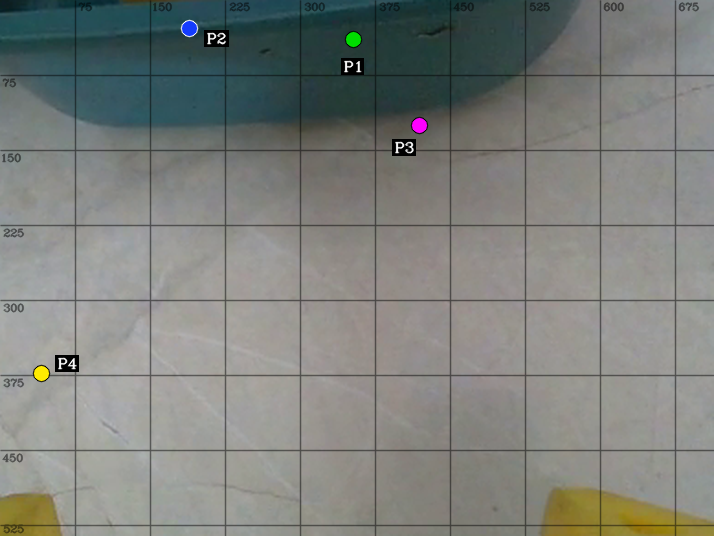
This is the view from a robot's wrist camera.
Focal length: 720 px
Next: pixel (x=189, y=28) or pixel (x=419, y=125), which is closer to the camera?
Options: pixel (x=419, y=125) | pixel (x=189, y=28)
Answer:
pixel (x=189, y=28)
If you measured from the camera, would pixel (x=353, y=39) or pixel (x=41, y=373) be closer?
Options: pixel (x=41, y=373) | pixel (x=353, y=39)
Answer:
pixel (x=353, y=39)
